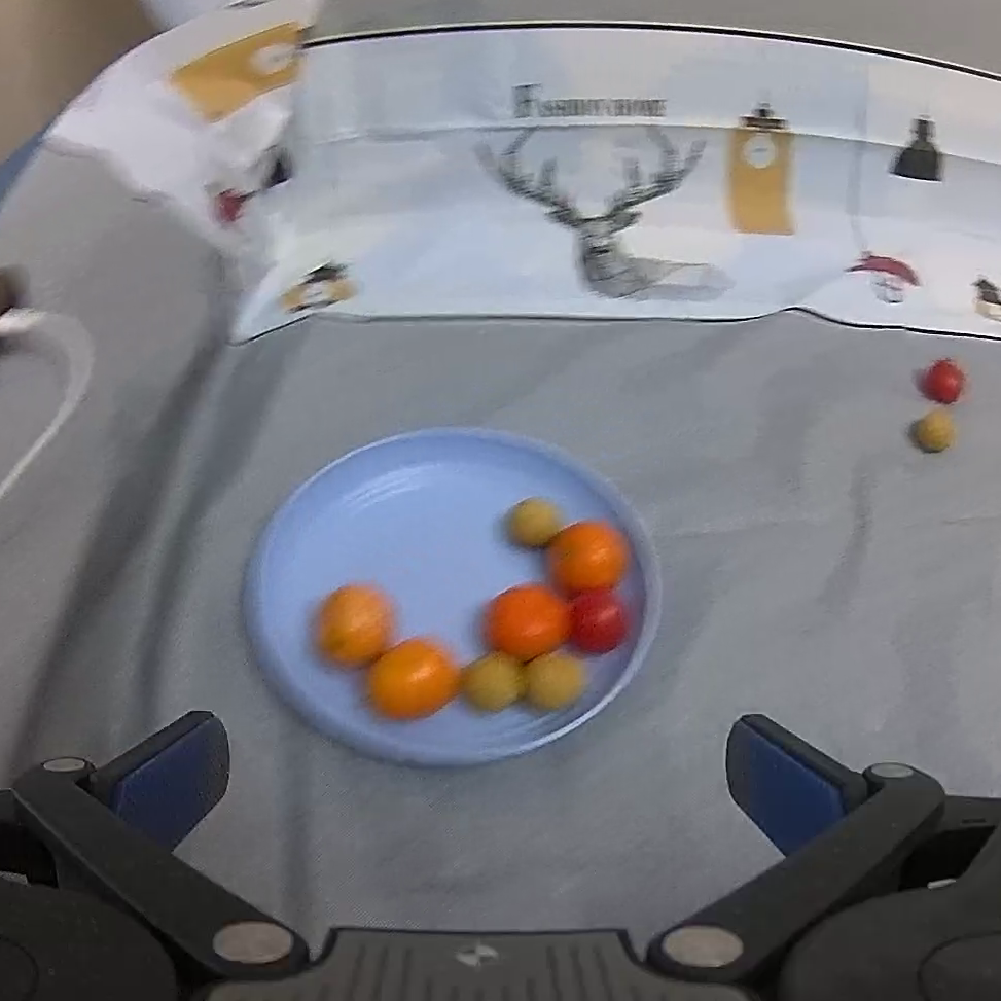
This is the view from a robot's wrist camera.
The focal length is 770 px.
Which way, left or right, should the light blue plate at pixel (408, 515) be dragged across the image to reach the red tomato at pixel (597, 613)?
Right.
Is the light blue plate at pixel (408, 515) narrow enough to fit between fingers with a 36 centimetres opening? Yes or no?
Yes.
As the camera sees it, how much left or right, up or down, and forward or back does the red tomato at pixel (597, 613) need to travel to get to the yellow-green fruit at pixel (494, 678)?
Left by 4.8 centimetres, down by 2.8 centimetres and back by 1.5 centimetres.
Which way in the image, up or down, should the robot move the yellow-green fruit at pixel (494, 678) to put it at the small yellow fruit at pixel (534, 521)?
Up.
On screen, is the light blue plate at pixel (408, 515) positioned down or up compared with the yellow-green fruit at pixel (494, 678)?
Up.
